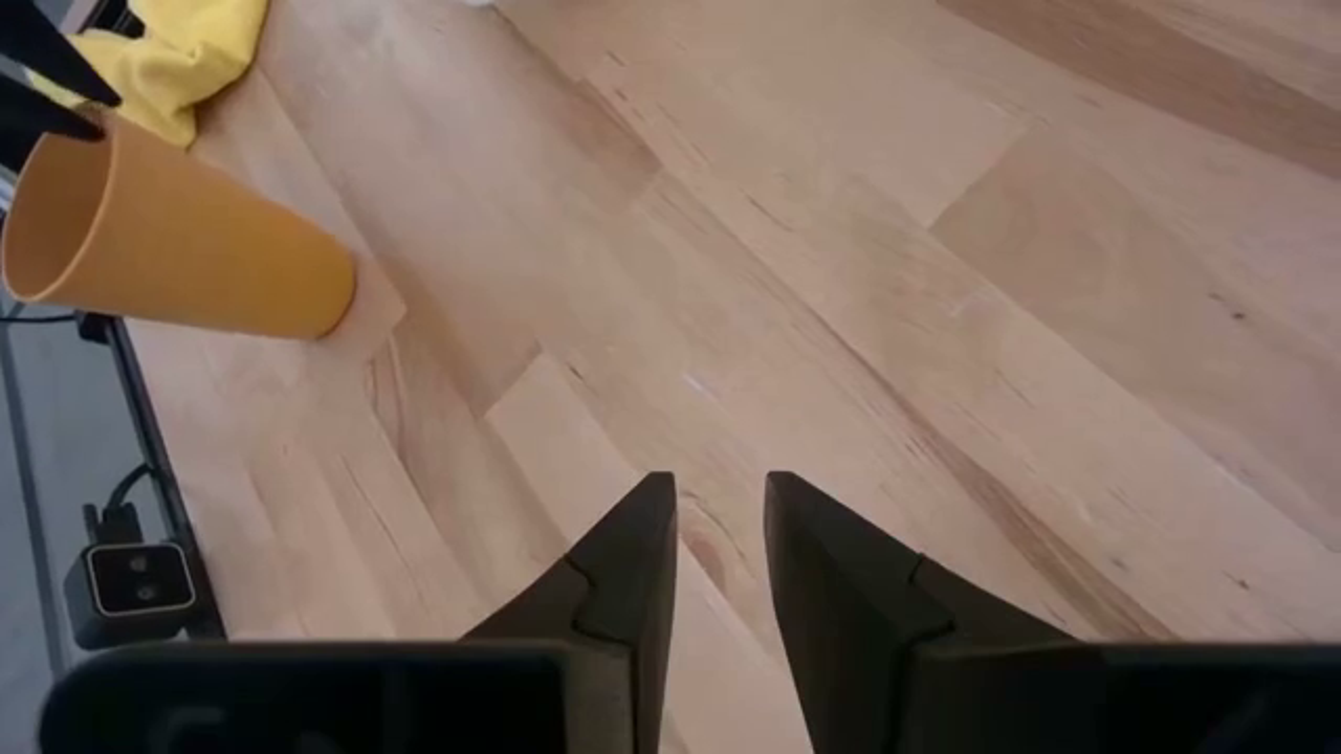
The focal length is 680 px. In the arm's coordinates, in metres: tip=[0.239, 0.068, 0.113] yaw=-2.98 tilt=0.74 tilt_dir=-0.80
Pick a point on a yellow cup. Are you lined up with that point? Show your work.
Yellow cup: at (141, 239)
Spot straight below the gripper: (883, 518)
Offset right in the image ≈ -0.256 m
Offset up in the image ≈ 0.107 m
Image right, in the arm's axes = (cos(yaw), sin(yaw)) = (cos(-2.98), sin(-2.98)) = (-0.987, -0.161)
Image up, in the arm's axes = (-sin(yaw), cos(yaw)) = (0.161, -0.987)
Move = offset right × image right + offset up × image up = -0.256 × (-0.987, -0.161) + 0.107 × (0.161, -0.987) = (0.270, -0.064) m
Goal = tip + move = (0.239, 0.068) + (0.270, -0.064) = (0.509, 0.004) m
Distance to move = √(0.270² + (-0.064)²) = 0.277 m
Lined up (within 0.02 m)? 0.277 ≥ 0.02, so no
